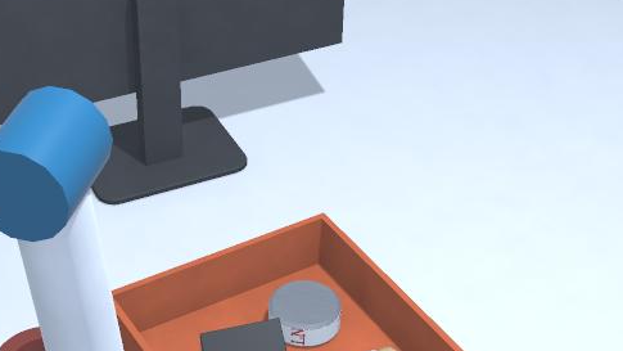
Depth of the surface at column 343, row 142 from the viewer? Answer: 6.1 feet
Depth-wise, the surface at column 90, row 310 or the surface at column 307, row 86: which comes first? Answer: the surface at column 90, row 310
How far is the surface at column 326, row 261 from where the picture was taken? Answer: 5.3 feet
3 feet — is the surface at column 174, row 188 closer than that to the camera? Reply YES or NO. Answer: NO
